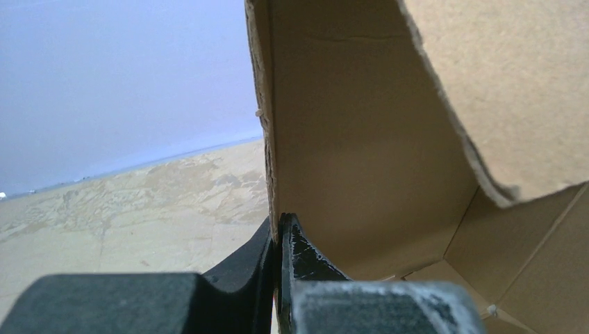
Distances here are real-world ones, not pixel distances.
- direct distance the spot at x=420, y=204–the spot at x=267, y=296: 20.3 centimeters
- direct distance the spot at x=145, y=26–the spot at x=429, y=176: 40.1 centimeters
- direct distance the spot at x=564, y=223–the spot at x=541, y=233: 1.9 centimeters
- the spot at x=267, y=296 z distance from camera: 8.6 centimeters
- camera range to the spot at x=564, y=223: 21.7 centimeters
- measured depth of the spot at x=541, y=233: 23.2 centimeters
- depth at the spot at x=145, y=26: 39.7 centimeters
